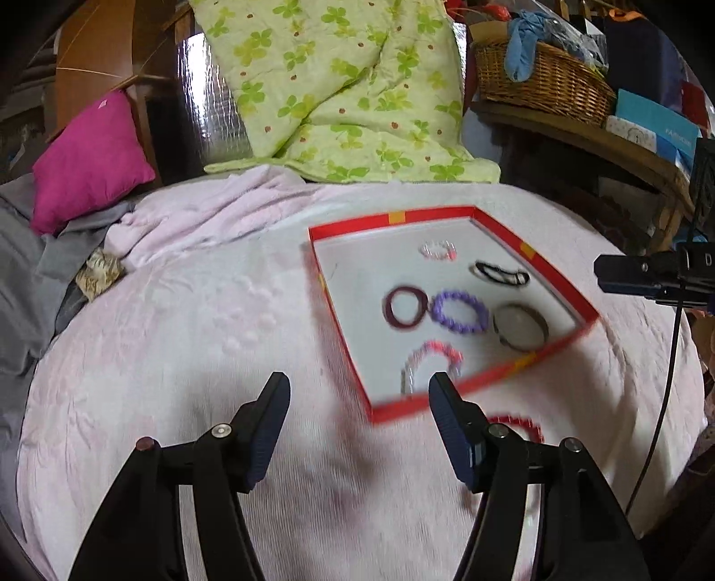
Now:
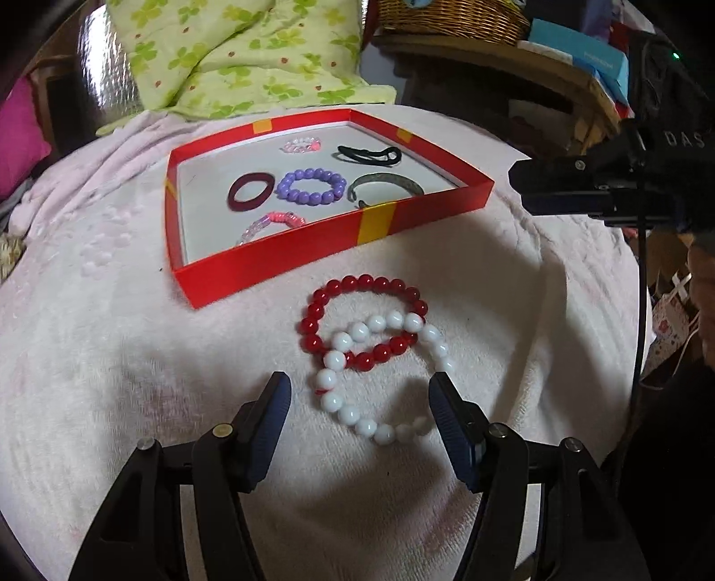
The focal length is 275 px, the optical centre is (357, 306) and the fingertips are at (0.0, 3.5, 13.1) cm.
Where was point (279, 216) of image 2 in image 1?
[439, 346]
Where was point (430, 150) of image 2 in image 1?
[552, 274]
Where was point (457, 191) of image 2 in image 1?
[577, 330]
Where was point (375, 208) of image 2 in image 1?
[523, 358]
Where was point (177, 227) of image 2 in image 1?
[342, 338]
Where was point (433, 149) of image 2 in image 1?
[554, 274]
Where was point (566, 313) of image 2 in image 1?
[632, 438]
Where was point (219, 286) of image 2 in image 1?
[398, 416]
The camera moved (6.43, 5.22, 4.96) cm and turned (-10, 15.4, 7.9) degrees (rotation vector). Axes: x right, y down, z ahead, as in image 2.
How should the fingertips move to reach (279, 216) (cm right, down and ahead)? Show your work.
Match in image 1: (439, 346)
Lens distortion: too large to triangulate
Depth ≈ 18.4 cm
Right of the camera ≈ -5.6 cm
Down from the camera ≈ -6.5 cm
From the fingertips = (right, down, depth) - fingertips = (-5.6, -6.5, 18.4) - (0.0, 3.5, 13.1) = (-5.6, -10.0, 5.3) cm
Between the fingers? no
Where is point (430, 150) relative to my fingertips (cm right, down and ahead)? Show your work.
Match in image 1: (552, 274)
Lens distortion: too large to triangulate
Depth ≈ 26.0 cm
Right of the camera ≈ 8.1 cm
Down from the camera ≈ -17.2 cm
From the fingertips = (right, down, depth) - fingertips = (8.1, -17.2, 26.0) - (0.0, 3.5, 13.1) = (8.1, -20.7, 12.9) cm
Between the fingers? no
